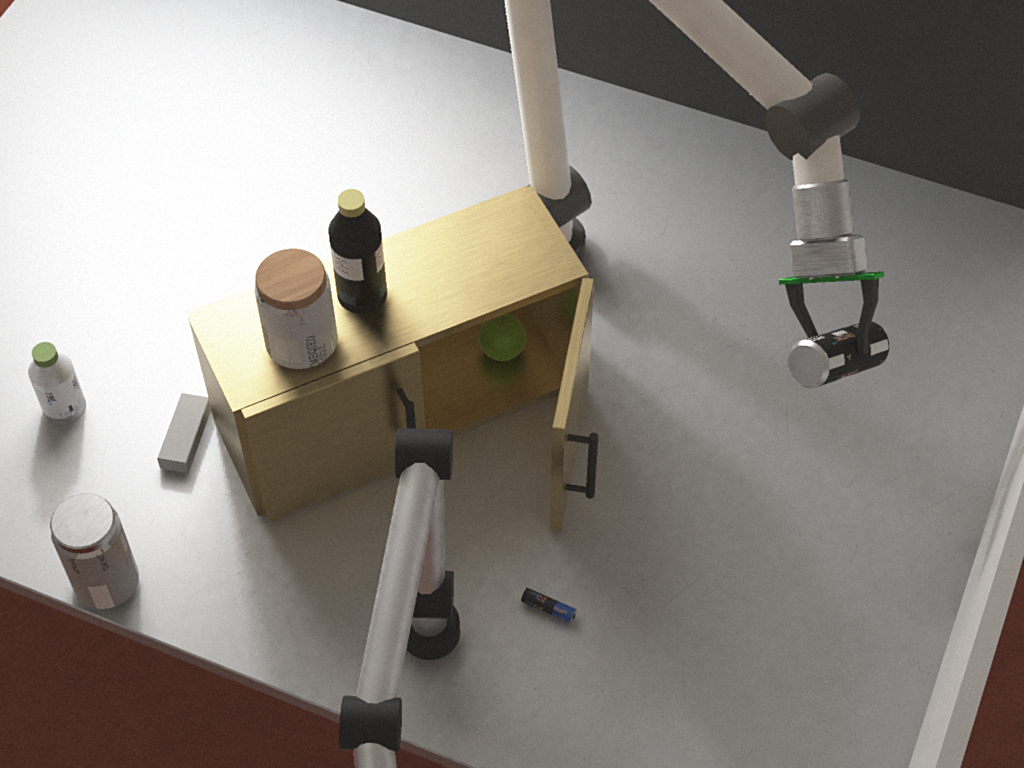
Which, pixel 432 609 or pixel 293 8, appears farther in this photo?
pixel 293 8

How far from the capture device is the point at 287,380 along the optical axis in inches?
80.08

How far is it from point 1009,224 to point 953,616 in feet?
2.027

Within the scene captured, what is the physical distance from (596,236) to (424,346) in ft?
0.986

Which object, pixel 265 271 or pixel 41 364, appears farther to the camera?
pixel 41 364

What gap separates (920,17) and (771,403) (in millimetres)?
526

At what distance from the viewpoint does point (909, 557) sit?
2.168m

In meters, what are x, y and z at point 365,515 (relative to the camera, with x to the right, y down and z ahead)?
(-0.180, 0.161, 2.203)

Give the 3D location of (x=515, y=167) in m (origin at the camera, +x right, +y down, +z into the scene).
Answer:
(0.005, -0.304, 2.520)

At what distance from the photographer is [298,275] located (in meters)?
1.960

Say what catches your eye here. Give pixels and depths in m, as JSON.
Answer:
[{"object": "battery", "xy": [548, 605], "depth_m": 2.114}]

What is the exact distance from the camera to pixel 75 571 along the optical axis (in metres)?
2.054

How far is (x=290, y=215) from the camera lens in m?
2.473

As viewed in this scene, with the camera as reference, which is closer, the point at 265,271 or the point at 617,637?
the point at 265,271

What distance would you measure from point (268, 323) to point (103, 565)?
345 millimetres

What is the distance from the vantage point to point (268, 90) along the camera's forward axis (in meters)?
2.605

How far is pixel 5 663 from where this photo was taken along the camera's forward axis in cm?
284.8

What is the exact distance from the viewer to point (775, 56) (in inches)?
75.99
